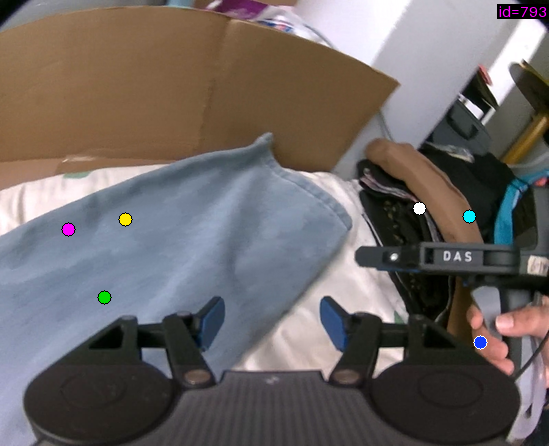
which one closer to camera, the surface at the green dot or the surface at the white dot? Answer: surface at the green dot
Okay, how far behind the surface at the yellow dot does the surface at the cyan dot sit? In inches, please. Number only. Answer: 2.1
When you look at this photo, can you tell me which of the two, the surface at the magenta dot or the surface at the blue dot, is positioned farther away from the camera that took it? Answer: surface at the magenta dot
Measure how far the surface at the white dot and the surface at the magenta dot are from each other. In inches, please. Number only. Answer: 15.3
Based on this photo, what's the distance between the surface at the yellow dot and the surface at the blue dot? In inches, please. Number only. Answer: 13.5
